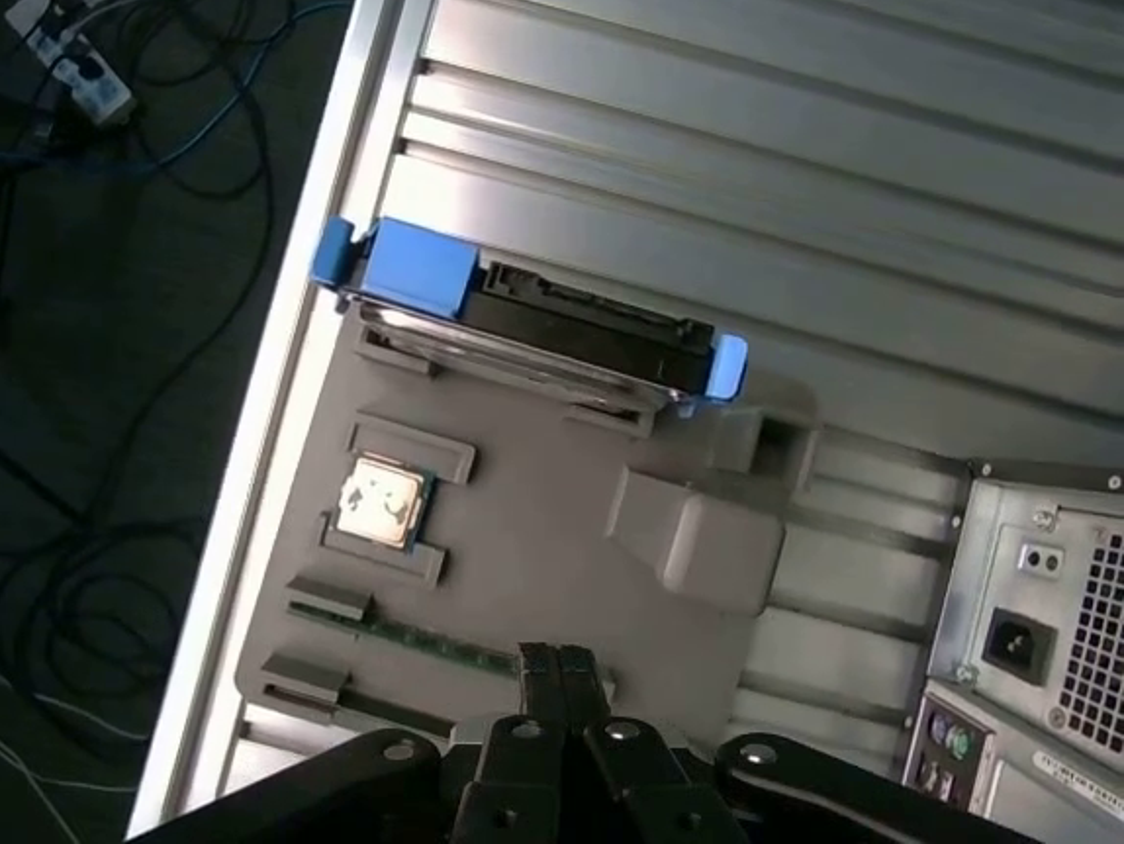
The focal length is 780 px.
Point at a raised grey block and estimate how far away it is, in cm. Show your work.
Position in the image: (705, 539)
Edge pixels: (675, 591), (706, 494)
Size in pixels = √((706 - 675)² + (591 - 494)²) = 102 px
True size ≈ 2.8 cm
Depth = focal length × true size / size in pixels = 780 × 2.8 / 102 = 21.4 cm
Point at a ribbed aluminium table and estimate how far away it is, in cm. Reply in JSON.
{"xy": [811, 81], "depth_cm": 36.5}
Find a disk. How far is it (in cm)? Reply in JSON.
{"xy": [559, 326], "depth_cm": 20.5}
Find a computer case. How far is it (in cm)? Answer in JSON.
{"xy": [1048, 649], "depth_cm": 29.8}
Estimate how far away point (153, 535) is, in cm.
115.9
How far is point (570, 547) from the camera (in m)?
0.35
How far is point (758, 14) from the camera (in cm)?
36.5
